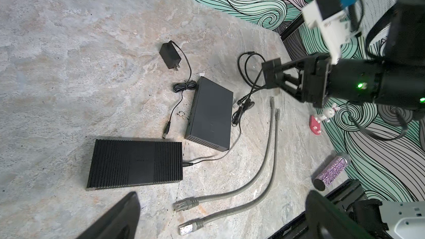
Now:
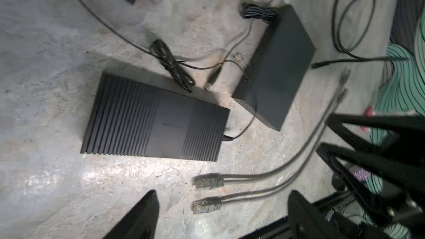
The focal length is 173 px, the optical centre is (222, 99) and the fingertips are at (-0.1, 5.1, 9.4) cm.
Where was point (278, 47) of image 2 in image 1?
[203, 98]
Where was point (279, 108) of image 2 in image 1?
[222, 133]
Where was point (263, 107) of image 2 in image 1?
[208, 135]
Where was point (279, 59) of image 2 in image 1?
[207, 104]
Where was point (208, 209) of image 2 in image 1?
[193, 228]
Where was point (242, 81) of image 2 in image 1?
[188, 125]
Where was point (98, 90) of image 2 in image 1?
[93, 155]
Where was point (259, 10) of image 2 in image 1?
[183, 85]
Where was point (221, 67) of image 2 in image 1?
[169, 121]
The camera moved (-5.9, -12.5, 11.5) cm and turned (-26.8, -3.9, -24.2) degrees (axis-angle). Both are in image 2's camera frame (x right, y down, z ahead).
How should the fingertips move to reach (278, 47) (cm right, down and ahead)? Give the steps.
Match in image 1: (203, 98)
Lens distortion: small
With the camera's turn undone = (203, 98) rotated by (26.8, 3.9, 24.2) degrees = (234, 7)
Disparity in x = 234 - 278 = -44 px
Pixels from centre = 234 - 222 = 12 px
Depth = (focal length * move right - pixels from centre * move ahead) / disparity = (173 * (-5.9) - 12 * 11.5) / (-44) = (-1020.7 - 138) / (-44) = -1158.7 / (-44) = 26.3 cm
Right of the camera ≈ 8.6 cm
Down from the camera ≈ -7.5 cm
Offset = (right, down, depth) - fingertips = (8.6, -7.5, 26.3) - (-0.1, 5.1, 9.4) = (8.7, -12.6, 16.9) cm
Between the fingers? no
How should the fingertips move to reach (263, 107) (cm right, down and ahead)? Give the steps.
Match in image 1: (208, 135)
Lens distortion: small
With the camera's turn undone = (208, 135) rotated by (26.8, 3.9, 24.2) degrees = (223, 48)
Disparity in y = 48 - 107 = -59 px
Pixels from centre = 48 - 99 = -51 px
Depth = (focal length * move down - pixels from centre * move ahead) / disparity = (173 * (-12.5) - (-51) * 11.5) / (-59) = (-2162.5 - (-586.5)) / (-59) = -1576 / (-59) = 26.7 cm
Right of the camera = (x - centre x) * depth / focal length = (263 - 222) * 26.7 / 173 = 6.3 cm
Down from the camera = (y - centre y) * depth / focal length = (107 - 99) * 26.7 / 173 = 1.2 cm
Offset = (right, down, depth) - fingertips = (6.3, 1.2, 26.7) - (-0.1, 5.1, 9.4) = (6.4, -3.9, 17.3) cm
Between the fingers? no
